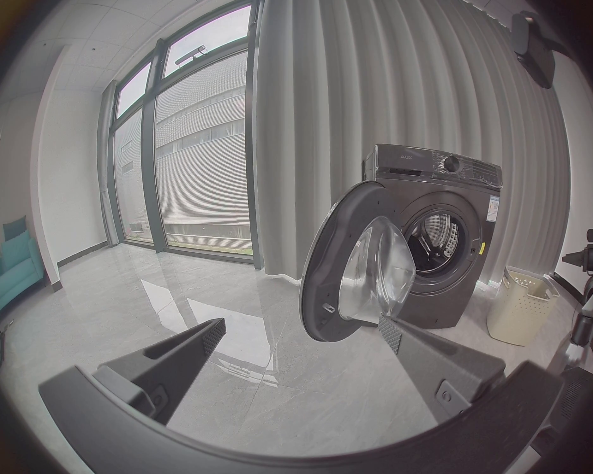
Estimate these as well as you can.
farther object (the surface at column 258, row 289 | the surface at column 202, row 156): The surface at column 202, row 156
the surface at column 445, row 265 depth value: 58.9 centimeters
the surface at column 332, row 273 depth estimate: 29.3 centimeters
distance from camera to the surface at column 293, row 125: 84.4 centimeters
